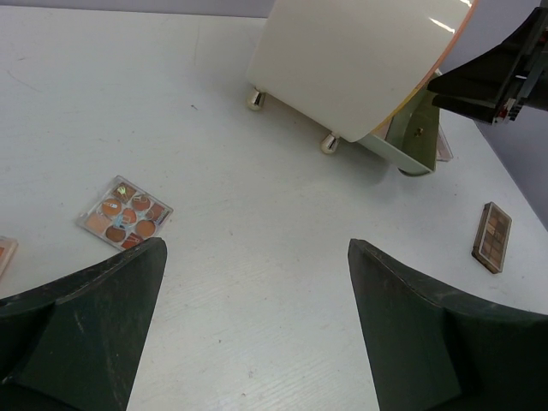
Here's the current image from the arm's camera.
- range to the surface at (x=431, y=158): 45.2 centimeters
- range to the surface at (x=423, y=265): 48.7 centimeters
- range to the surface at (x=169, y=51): 46.7 centimeters
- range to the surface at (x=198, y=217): 38.5 centimeters
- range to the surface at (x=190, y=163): 40.9 centimeters
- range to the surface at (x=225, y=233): 39.0 centimeters
